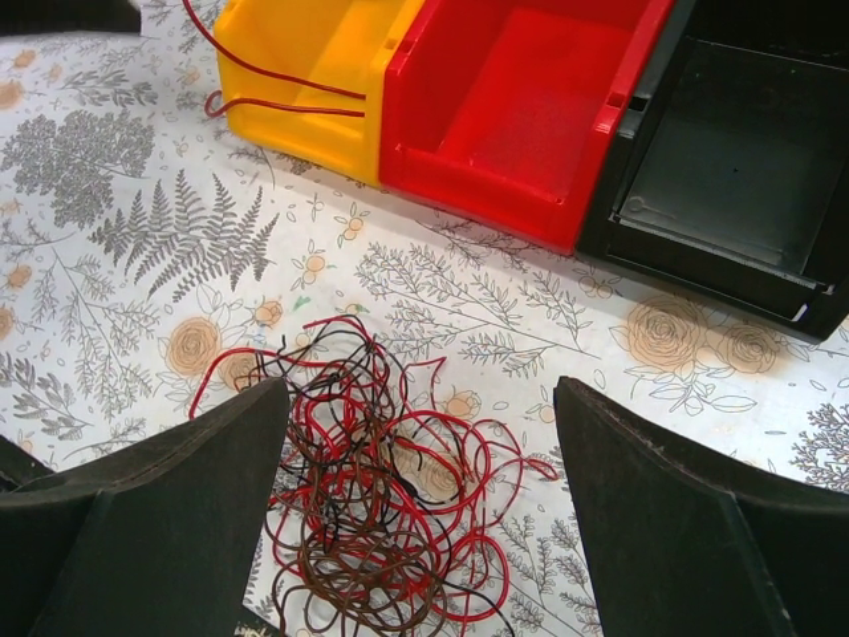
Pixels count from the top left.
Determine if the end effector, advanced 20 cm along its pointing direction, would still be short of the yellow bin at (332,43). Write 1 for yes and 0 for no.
1

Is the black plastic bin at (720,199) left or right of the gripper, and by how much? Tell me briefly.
Should be 16.5 cm right.

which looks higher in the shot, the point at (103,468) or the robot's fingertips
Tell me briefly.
In the shot, the robot's fingertips appear higher than the point at (103,468).

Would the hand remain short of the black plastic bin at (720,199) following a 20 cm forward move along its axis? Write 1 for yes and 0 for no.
0

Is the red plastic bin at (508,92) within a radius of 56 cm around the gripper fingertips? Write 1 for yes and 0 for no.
1

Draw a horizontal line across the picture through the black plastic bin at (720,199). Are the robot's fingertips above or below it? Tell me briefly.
The robot's fingertips appear below the black plastic bin at (720,199) in the picture.

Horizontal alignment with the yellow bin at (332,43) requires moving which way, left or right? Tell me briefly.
Confirmed: left.

